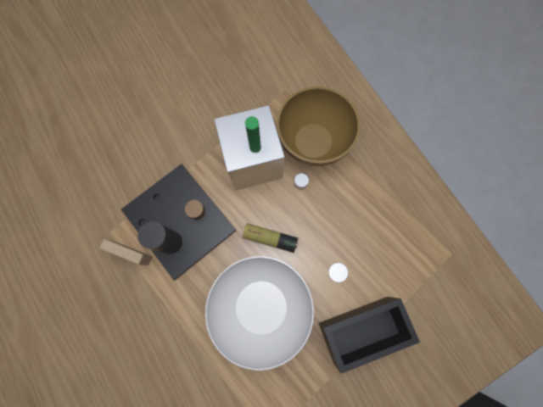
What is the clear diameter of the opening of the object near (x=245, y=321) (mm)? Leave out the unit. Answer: 117
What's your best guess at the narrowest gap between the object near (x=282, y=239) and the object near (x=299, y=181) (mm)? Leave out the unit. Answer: 66
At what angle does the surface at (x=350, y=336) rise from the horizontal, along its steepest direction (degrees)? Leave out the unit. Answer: 0
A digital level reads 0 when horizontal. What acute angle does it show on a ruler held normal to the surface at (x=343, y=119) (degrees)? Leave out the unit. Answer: 26
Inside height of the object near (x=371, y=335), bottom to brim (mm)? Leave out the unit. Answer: 40
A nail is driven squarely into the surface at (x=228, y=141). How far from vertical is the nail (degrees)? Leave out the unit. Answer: 0
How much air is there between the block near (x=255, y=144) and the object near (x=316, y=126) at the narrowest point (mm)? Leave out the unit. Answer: 4
